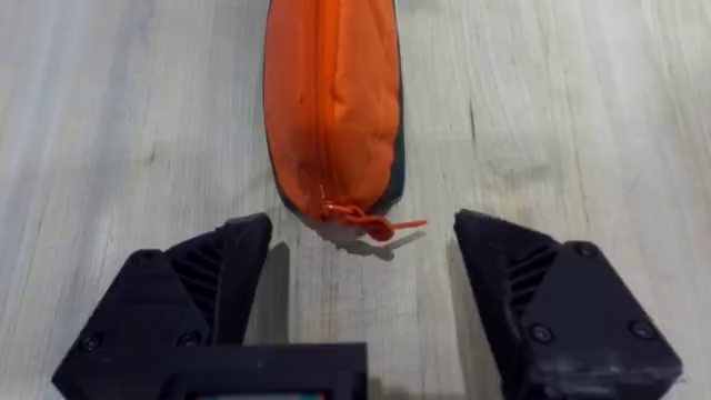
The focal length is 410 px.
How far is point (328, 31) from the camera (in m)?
0.179
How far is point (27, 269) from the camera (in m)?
0.239
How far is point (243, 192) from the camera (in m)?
0.255
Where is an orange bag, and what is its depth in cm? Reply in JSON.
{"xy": [331, 53], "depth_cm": 17.7}
